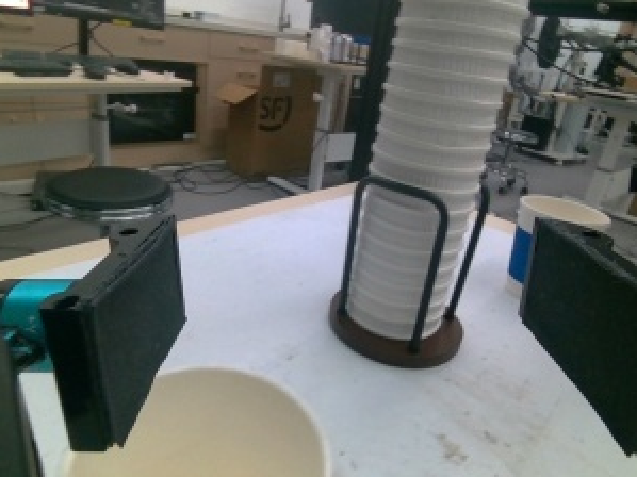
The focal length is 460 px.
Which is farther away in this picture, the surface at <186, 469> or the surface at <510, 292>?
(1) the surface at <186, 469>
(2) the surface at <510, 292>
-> (2) the surface at <510, 292>
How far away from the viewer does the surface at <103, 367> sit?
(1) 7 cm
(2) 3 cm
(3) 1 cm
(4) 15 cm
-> (1) 7 cm
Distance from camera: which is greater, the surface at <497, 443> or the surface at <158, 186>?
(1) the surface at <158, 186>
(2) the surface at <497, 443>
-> (1) the surface at <158, 186>
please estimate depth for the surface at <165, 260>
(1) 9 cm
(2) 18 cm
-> (1) 9 cm
